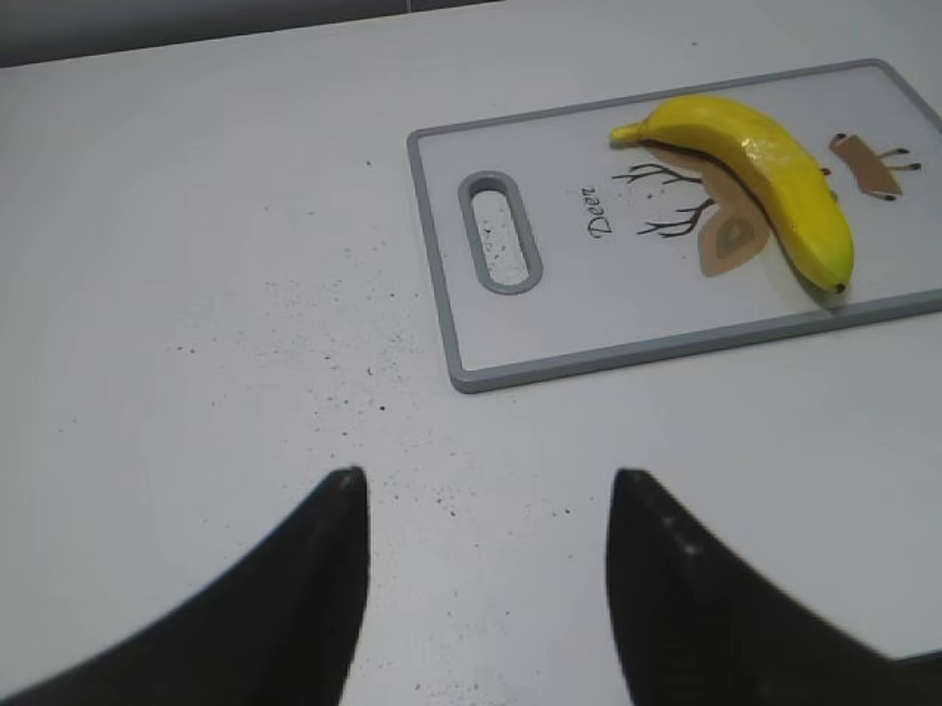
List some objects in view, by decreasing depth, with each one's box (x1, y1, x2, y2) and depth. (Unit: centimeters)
white cutting board: [409, 60, 942, 393], 42.9 cm
yellow banana: [611, 96, 854, 293], 41.2 cm

